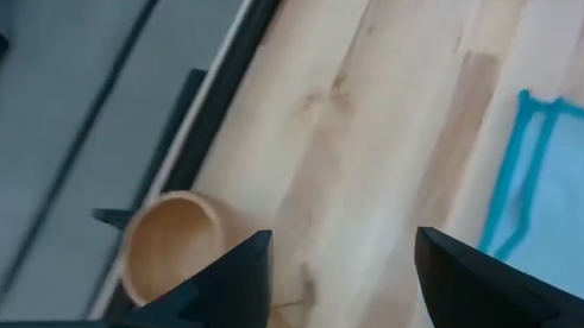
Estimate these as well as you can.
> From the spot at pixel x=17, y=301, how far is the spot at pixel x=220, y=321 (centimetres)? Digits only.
203.6
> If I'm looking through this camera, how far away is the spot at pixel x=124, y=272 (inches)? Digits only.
11.4
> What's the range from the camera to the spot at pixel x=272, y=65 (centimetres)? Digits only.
38.6
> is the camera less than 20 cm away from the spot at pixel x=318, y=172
No.
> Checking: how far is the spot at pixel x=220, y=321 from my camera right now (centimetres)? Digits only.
6.3
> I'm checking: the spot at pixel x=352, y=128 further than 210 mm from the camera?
Yes.
